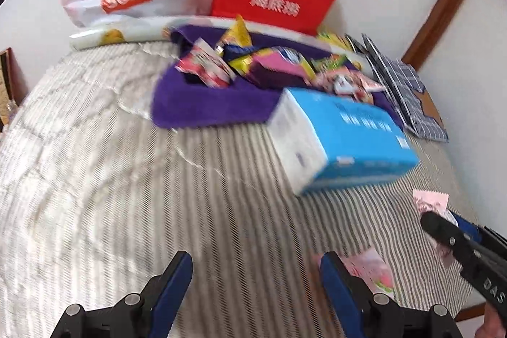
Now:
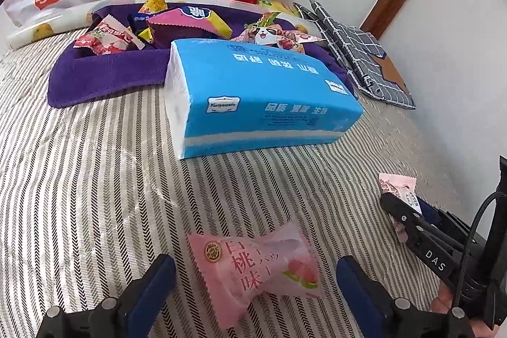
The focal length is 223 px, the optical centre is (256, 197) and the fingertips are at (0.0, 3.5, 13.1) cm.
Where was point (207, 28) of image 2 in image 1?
[303, 76]
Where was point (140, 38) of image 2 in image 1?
[231, 68]
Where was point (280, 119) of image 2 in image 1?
[369, 169]
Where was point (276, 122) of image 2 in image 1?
[366, 171]
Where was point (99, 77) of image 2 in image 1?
[211, 108]
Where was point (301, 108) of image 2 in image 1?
[384, 162]
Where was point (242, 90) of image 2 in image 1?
[354, 151]
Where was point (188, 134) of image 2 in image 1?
[314, 179]
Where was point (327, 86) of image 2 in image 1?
[398, 143]
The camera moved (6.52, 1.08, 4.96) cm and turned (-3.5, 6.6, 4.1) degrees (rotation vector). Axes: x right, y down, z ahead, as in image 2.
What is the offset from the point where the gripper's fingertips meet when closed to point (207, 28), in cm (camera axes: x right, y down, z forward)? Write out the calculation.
In image 1: (303, 76)
Lens distortion: too large to triangulate
Depth by eye ≈ 16.9 cm
Right of the camera ≈ -4.9 cm
Down from the camera ≈ -16.7 cm
From the fingertips = (right, down, depth) - fingertips = (-4.9, -16.7, 16.9) - (0.0, 3.5, 13.1) = (-4.9, -20.2, 3.8) cm
Between the fingers? no
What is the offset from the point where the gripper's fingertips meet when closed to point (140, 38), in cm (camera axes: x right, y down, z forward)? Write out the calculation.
In image 1: (231, 68)
Lens distortion: too large to triangulate
Depth by eye ≈ 18.7 cm
Right of the camera ≈ -13.8 cm
Down from the camera ≈ -18.9 cm
From the fingertips = (right, down, depth) - fingertips = (-13.8, -18.9, 18.7) - (0.0, 3.5, 13.1) = (-13.8, -22.4, 5.6) cm
Between the fingers? no
